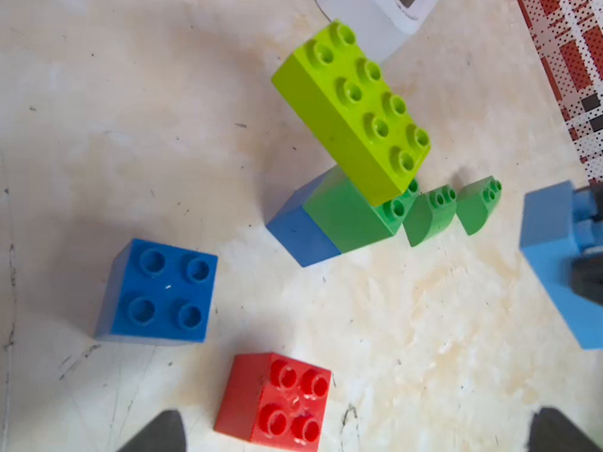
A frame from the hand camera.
Prompt: If the red square brick at 275,403 drifted to the right in the image, would it gain clearance from the blue square brick at 157,291? Return JSON.
Response: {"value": "yes"}

Prompt: Going straight to the blue square brick at 157,291 from the red square brick at 275,403, does the wrist move toward the image's right or left side? Return JSON.
Response: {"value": "left"}

